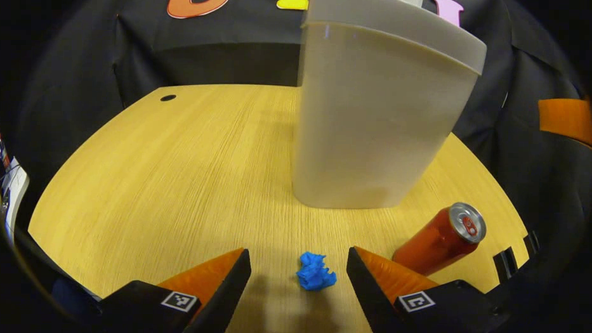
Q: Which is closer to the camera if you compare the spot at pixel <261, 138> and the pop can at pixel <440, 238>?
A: Should be the pop can at pixel <440, 238>.
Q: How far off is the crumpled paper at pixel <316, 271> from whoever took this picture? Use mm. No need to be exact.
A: The camera is 168 mm from the crumpled paper at pixel <316, 271>.
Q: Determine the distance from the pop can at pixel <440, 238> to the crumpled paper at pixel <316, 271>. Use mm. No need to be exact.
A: 119 mm
